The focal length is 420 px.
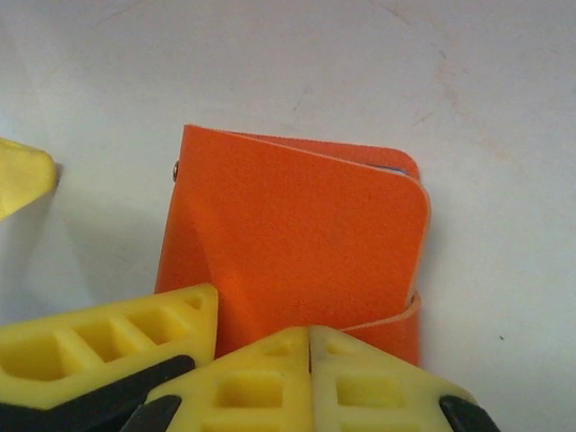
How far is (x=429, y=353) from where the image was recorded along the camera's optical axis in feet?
0.321

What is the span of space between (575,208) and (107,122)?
0.148 m

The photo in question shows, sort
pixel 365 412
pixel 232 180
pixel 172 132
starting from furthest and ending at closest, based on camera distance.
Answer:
pixel 172 132 → pixel 232 180 → pixel 365 412

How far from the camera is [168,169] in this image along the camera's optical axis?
0.139m

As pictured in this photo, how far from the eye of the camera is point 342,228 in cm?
10.0

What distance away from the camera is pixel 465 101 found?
9.3cm

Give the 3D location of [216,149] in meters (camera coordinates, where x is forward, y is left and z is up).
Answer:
(0.117, 0.020, 0.018)

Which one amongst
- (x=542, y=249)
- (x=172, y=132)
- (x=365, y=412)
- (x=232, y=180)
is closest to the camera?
(x=365, y=412)

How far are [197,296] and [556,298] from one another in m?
0.080

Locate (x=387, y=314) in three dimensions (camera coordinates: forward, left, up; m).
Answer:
(0.097, -0.023, -0.023)

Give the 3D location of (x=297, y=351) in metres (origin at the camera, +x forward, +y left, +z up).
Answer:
(0.080, -0.002, -0.026)

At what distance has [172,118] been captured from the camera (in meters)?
0.138

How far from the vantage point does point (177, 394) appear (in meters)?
0.067

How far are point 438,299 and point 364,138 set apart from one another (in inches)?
1.70

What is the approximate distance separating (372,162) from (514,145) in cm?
3.2

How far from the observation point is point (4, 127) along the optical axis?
0.188m

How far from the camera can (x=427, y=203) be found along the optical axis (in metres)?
0.093

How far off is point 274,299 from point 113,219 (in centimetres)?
7.5

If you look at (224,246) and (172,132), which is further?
(172,132)

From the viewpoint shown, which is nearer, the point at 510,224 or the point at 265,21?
the point at 510,224

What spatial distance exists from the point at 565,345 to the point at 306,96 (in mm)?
84

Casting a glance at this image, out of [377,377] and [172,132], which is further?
[172,132]

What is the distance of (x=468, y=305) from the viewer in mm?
93
